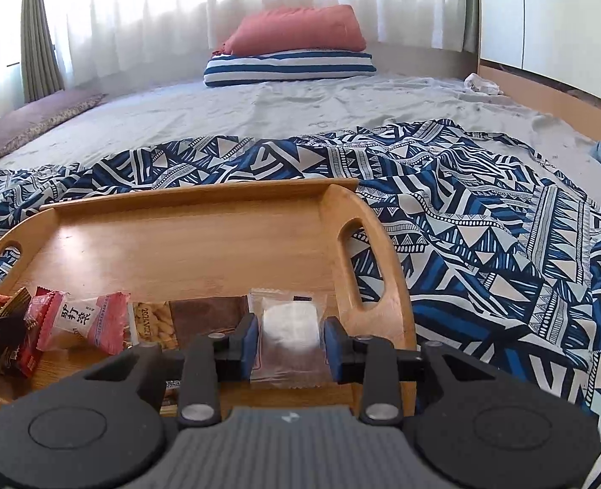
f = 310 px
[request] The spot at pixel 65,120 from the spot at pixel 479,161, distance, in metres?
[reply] My estimate is 1.513 m.
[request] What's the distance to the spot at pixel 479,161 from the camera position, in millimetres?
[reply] The spot at pixel 479,161 sits about 403 mm away.
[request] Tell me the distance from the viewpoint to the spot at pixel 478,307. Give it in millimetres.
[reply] Its depth is about 181 mm.
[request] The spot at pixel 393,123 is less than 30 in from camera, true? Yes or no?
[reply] yes
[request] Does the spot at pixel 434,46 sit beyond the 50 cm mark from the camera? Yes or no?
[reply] yes
